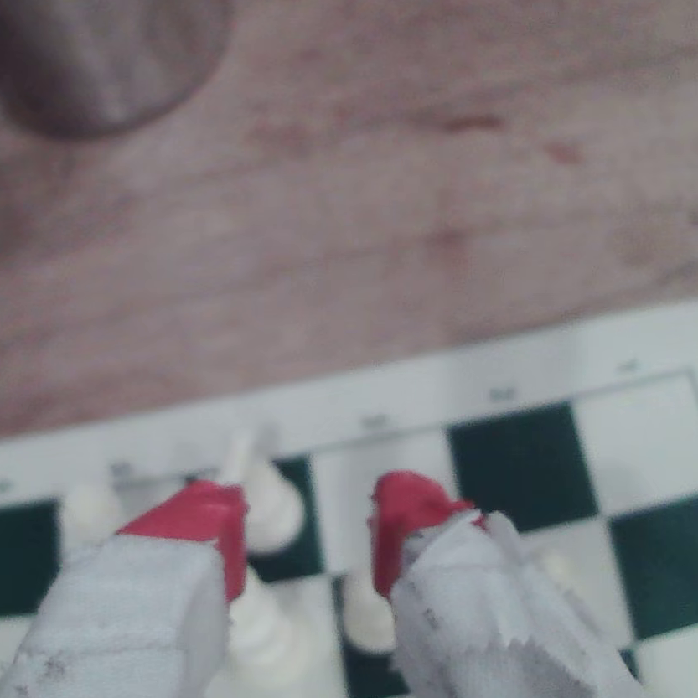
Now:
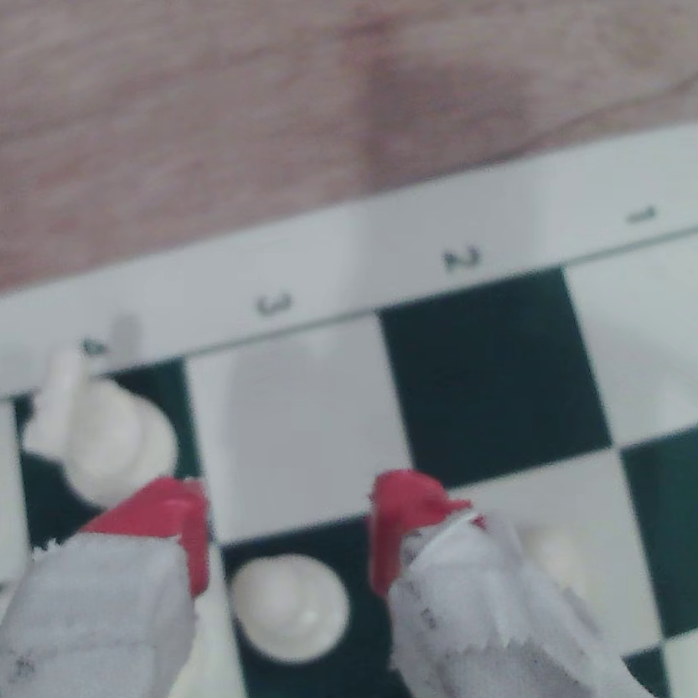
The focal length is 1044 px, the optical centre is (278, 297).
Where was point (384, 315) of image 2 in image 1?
[448, 430]
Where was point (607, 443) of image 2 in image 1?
[596, 513]
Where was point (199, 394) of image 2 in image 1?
[320, 479]
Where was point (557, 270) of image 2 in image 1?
[566, 402]
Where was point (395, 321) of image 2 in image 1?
[455, 434]
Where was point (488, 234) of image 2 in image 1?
[521, 377]
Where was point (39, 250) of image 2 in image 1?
[207, 378]
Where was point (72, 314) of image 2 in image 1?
[229, 422]
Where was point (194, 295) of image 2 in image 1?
[319, 413]
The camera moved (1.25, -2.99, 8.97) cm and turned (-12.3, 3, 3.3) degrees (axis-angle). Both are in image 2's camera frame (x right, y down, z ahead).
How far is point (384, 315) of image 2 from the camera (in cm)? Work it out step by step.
Same point in image 1: (448, 430)
Lens distortion: small
Without the rotation = (448, 430) rotated by (12.3, -3, -3.3) degrees = (393, 197)
Shift in y = 197 − 315 = -118 px
Pixels from centre = 197 − 297 = -100 px
Depth = (focal length × move down − pixels from centre × move ahead) ÷ shift = (1044 × (-2.99) − (-100) × 8.97) ÷ (-118) = (-3121.56 − (-897)) ÷ (-118) = -2224.56 ÷ (-118) = 18.9 cm
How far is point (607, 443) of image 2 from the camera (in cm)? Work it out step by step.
Same point in image 1: (596, 513)
Lens distortion: too large to triangulate
Estimated depth ≈ 17.7 cm
